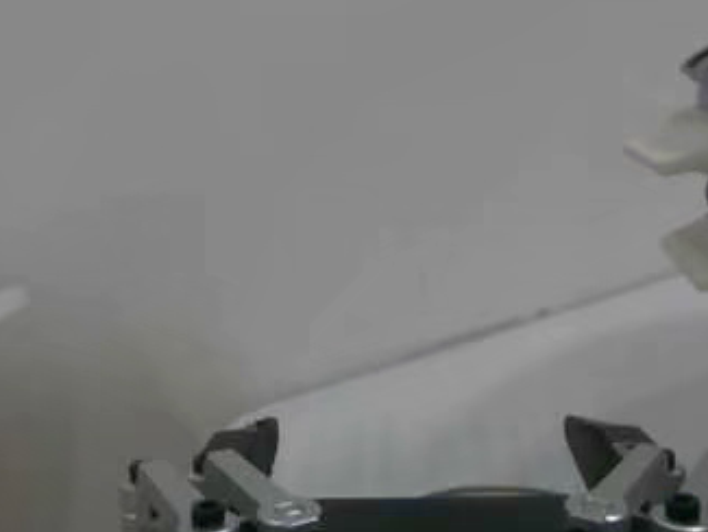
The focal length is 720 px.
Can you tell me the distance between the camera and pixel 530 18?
633 mm

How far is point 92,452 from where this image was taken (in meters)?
0.802

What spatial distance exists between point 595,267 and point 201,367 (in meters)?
0.416

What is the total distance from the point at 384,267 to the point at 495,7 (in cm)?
26.3

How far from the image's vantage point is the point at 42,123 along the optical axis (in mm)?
709

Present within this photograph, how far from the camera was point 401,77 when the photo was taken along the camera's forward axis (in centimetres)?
66.0

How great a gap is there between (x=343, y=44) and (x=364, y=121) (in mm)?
72

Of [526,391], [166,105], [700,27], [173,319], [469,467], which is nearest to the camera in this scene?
[469,467]

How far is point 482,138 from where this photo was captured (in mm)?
667

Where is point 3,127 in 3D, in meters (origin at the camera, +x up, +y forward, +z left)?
(0.136, 0.714, 0.344)

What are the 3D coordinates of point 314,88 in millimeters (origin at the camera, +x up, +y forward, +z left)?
(166, 671, 36)

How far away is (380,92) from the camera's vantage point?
666mm

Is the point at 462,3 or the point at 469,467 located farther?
the point at 462,3

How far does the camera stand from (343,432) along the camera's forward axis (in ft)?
2.014

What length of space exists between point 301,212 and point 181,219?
0.397 feet

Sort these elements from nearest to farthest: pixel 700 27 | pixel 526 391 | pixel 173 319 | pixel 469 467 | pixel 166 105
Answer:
1. pixel 469 467
2. pixel 526 391
3. pixel 700 27
4. pixel 166 105
5. pixel 173 319

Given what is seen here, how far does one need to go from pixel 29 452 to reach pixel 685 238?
72.6 centimetres

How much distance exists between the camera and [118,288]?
0.746 metres

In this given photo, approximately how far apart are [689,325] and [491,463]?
0.708 ft

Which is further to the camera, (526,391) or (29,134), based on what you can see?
(29,134)

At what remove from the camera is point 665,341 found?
565 mm

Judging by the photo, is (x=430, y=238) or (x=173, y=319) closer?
(x=430, y=238)

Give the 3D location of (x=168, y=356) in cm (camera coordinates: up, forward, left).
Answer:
(-9.5, 76.1, 19.3)
